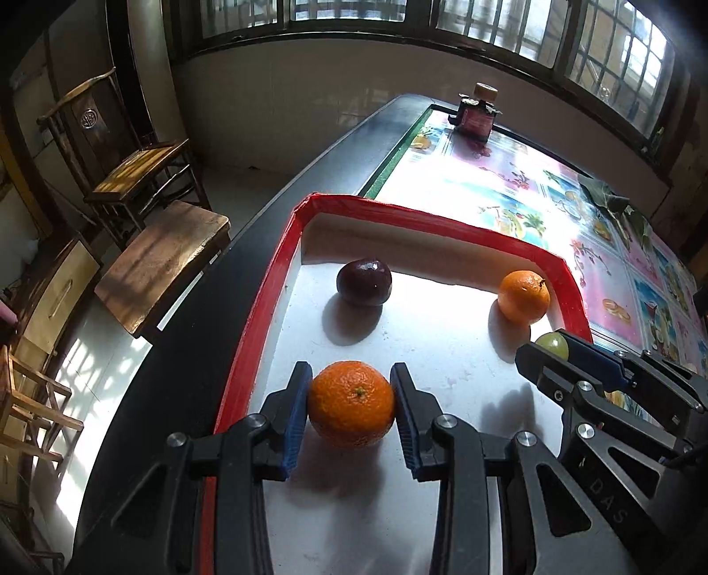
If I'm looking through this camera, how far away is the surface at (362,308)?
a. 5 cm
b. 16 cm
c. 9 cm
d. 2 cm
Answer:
b
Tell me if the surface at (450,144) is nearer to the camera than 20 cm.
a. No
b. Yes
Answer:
a
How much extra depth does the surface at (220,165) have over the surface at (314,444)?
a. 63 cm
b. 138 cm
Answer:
b
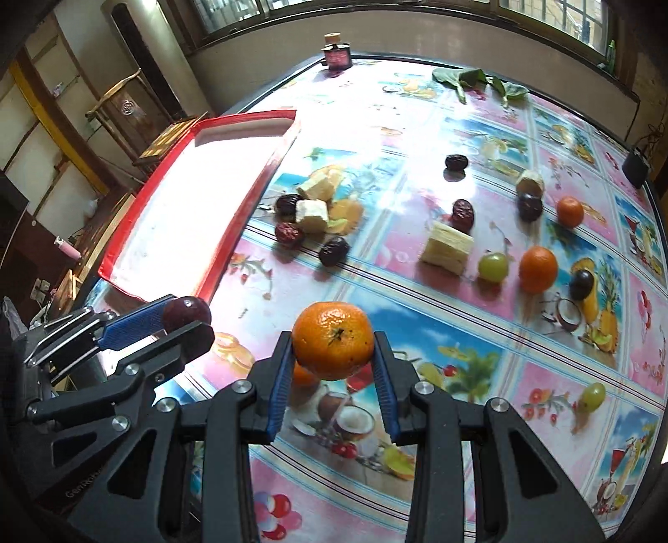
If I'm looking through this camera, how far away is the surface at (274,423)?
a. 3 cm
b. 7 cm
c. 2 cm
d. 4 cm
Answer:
b
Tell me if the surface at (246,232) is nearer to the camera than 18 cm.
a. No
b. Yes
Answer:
a
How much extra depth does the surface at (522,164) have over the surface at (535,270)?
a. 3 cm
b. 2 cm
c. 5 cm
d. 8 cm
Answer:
d
